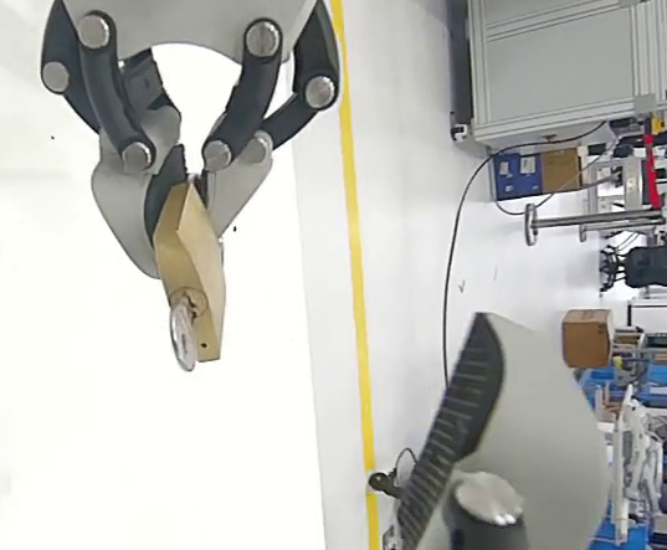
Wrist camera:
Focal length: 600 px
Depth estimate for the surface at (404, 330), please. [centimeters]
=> 283
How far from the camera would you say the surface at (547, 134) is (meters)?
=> 3.67
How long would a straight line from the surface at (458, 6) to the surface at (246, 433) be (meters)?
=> 3.61
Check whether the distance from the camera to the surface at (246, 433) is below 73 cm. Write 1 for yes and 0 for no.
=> 1
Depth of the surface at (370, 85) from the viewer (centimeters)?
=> 259
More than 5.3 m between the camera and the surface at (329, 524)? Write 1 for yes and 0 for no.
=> 0
